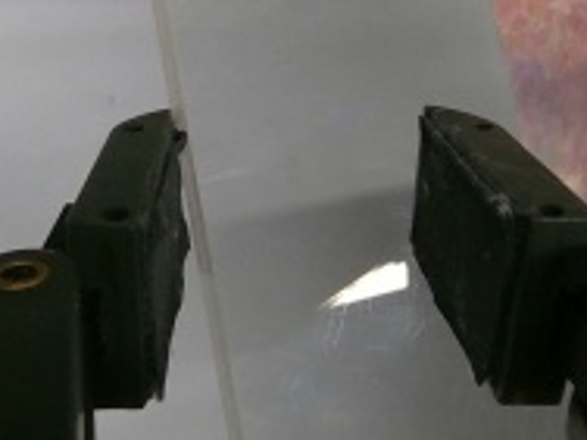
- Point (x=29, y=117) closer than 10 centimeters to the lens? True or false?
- false
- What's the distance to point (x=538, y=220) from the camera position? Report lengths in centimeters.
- The depth is 7.9 centimeters.
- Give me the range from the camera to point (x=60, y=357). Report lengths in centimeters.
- Looks like 6.2 centimeters.
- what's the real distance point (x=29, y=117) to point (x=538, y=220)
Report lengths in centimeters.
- approx 15.8 centimeters
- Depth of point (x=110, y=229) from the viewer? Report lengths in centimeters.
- Its depth is about 7.6 centimeters.
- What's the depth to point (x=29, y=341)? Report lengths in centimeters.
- It's roughly 6.4 centimeters from the lens.
